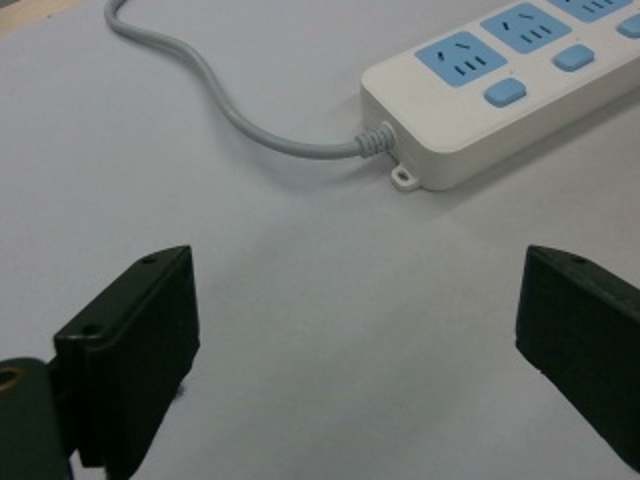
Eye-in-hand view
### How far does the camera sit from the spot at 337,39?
11.3in.

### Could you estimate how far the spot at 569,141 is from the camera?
8.7in.

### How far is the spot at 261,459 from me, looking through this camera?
6.1in.

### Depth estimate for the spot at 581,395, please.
3.1in.

